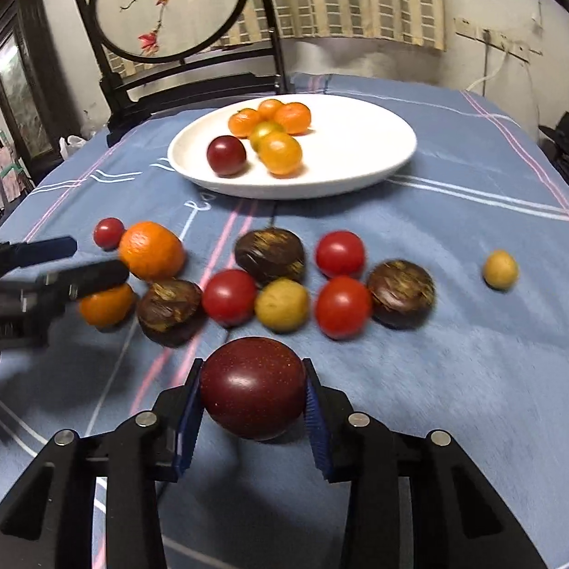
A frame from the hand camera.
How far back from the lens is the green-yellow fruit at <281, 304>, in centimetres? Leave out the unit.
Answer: 13.9
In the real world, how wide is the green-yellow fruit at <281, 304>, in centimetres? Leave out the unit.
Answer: 2.8
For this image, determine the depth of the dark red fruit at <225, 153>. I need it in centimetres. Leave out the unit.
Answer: 22.5
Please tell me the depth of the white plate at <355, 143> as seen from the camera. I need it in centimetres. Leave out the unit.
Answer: 26.0
